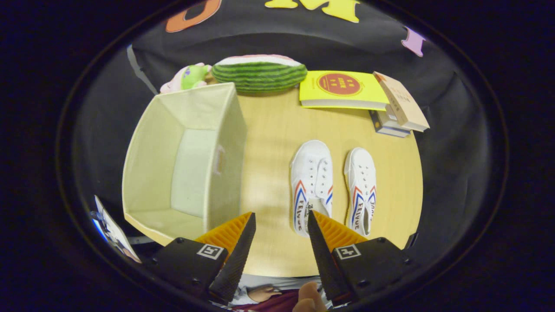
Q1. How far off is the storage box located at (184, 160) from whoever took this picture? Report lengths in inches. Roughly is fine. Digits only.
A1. 12

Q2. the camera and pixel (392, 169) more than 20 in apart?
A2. Nope.

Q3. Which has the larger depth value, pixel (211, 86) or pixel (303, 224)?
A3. pixel (303, 224)

